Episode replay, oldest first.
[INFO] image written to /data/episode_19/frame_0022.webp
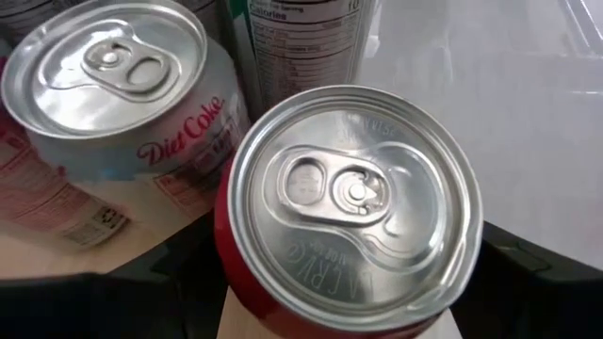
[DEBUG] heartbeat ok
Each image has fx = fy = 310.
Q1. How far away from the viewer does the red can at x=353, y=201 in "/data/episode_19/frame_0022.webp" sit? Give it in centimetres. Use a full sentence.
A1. Along the camera's viewing axis, the red can at x=353, y=201 in "/data/episode_19/frame_0022.webp" is 7.0 cm out.

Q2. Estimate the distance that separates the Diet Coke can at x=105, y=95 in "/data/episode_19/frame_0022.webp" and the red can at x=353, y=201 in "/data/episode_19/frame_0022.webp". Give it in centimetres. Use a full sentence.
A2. From the Diet Coke can at x=105, y=95 in "/data/episode_19/frame_0022.webp" to the red can at x=353, y=201 in "/data/episode_19/frame_0022.webp" it is 7.0 cm.

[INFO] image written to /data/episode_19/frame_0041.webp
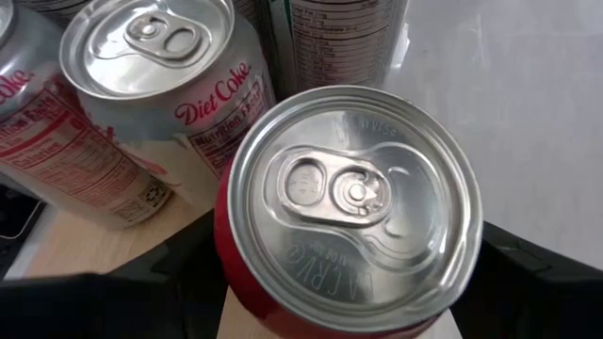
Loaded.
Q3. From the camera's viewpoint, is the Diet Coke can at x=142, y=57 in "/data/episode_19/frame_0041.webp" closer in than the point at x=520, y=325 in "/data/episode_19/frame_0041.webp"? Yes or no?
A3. No.

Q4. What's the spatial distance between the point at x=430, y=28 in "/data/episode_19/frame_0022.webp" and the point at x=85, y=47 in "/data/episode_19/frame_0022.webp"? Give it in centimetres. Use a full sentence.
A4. In the real scene, the point at x=430, y=28 in "/data/episode_19/frame_0022.webp" and the point at x=85, y=47 in "/data/episode_19/frame_0022.webp" are separated by 35.3 cm, point to point.

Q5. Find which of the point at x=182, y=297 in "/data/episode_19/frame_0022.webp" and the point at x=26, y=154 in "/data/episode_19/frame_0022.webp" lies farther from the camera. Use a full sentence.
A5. Of the two, the point at x=182, y=297 in "/data/episode_19/frame_0022.webp" and the point at x=26, y=154 in "/data/episode_19/frame_0022.webp", the farther is the point at x=26, y=154 in "/data/episode_19/frame_0022.webp".

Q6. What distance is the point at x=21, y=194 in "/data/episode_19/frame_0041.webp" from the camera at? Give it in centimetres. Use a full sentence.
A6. Relative to the camera, the point at x=21, y=194 in "/data/episode_19/frame_0041.webp" sits at a depth of 23.5 cm.

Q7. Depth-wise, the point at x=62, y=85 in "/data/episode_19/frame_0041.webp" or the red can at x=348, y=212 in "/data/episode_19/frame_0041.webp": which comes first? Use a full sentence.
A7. Checking the point at x=62, y=85 in "/data/episode_19/frame_0041.webp" against the red can at x=348, y=212 in "/data/episode_19/frame_0041.webp", the one with less depth is the red can at x=348, y=212 in "/data/episode_19/frame_0041.webp".

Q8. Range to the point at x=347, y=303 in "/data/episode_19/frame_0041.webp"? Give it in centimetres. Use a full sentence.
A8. The estimated depth of the point at x=347, y=303 in "/data/episode_19/frame_0041.webp" from the camera is 6.1 cm.

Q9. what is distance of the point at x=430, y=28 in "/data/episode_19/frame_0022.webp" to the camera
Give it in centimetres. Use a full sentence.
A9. Seen from the camera, the point at x=430, y=28 in "/data/episode_19/frame_0022.webp" lies at a depth of 34.3 cm.

